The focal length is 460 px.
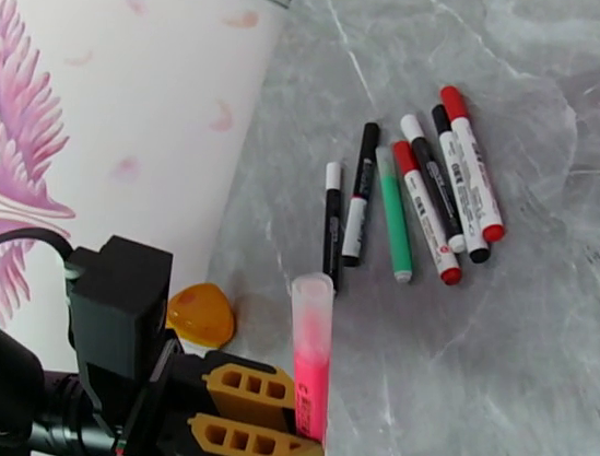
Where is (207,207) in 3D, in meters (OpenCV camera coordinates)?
(-0.159, -0.037, 0.789)

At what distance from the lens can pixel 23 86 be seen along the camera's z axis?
2.034ft

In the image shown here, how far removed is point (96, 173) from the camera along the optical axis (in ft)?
2.294

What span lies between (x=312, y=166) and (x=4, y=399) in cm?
43.1

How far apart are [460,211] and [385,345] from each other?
12.9 centimetres

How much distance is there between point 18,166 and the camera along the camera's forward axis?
63.4 centimetres

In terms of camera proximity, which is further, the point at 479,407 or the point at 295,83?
the point at 295,83

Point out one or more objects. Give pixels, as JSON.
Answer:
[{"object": "frosted clear cap", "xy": [313, 299]}]

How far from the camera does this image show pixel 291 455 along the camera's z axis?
0.634ft

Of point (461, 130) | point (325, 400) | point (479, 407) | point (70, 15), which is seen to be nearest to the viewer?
point (325, 400)

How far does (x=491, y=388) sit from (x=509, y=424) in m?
0.030

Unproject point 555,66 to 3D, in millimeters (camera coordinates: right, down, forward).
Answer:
(192, -127, 294)

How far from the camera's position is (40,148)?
64.9 centimetres

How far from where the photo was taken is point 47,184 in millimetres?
662

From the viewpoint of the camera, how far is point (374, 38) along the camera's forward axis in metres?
0.510

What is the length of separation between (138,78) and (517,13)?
0.593m

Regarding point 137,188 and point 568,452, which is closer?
point 568,452

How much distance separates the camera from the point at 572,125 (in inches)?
10.83
